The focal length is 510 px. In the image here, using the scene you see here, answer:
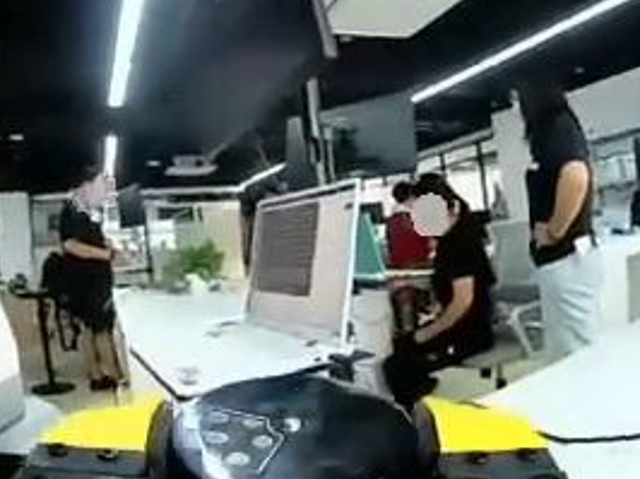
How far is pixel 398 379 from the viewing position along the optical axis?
2.151 m

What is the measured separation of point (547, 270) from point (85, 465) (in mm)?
1734

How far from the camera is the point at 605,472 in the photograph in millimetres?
431

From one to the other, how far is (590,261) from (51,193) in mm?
5394

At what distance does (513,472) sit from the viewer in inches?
3.05

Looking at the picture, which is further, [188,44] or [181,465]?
[188,44]

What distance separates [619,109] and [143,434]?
6.056m

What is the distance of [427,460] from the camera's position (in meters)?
0.093

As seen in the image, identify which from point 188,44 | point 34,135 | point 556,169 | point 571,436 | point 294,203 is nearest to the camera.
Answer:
point 571,436

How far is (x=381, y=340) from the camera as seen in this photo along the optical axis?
2153mm

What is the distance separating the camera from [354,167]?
81.82 inches

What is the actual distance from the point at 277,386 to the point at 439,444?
0.046 metres

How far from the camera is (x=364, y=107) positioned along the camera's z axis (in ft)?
6.886

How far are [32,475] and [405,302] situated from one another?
7.214 feet

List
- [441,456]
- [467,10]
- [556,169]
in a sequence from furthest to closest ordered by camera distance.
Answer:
[467,10]
[556,169]
[441,456]

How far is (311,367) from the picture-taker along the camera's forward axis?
0.665 meters

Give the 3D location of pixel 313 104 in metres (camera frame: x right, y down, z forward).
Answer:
(-0.010, -0.237, 0.873)

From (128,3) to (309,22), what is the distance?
2.662m

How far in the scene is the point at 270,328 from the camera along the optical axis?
0.889 meters

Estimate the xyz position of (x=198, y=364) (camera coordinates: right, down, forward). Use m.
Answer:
(-0.169, 0.180, 0.692)

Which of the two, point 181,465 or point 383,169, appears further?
point 383,169

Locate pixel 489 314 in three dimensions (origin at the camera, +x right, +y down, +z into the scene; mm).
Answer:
(711, 325, 2042)

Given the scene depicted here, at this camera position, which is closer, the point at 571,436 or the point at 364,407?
the point at 364,407
